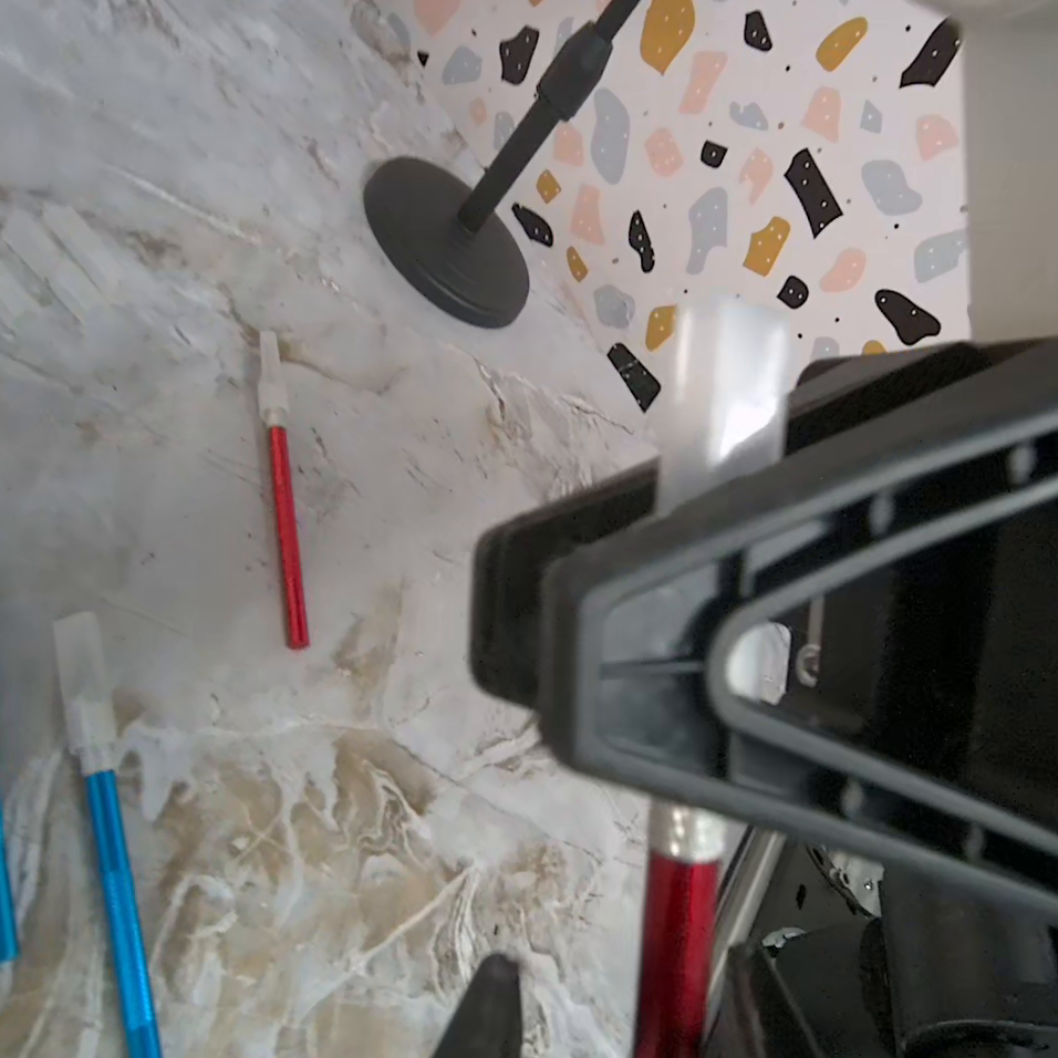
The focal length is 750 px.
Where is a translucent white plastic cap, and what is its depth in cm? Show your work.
Pixel: (80, 650)
Edge pixels: (74, 614), (98, 771)
Size in the image = √((98 − 74)² + (771 − 614)²) = 159 px
Actual size ≈ 4.7 cm
Depth = focal length × actual size ÷ size in the image = 750 × 4.7 ÷ 159 = 22.2 cm
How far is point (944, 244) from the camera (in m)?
0.530
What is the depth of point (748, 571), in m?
0.065
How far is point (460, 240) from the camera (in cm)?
46.9
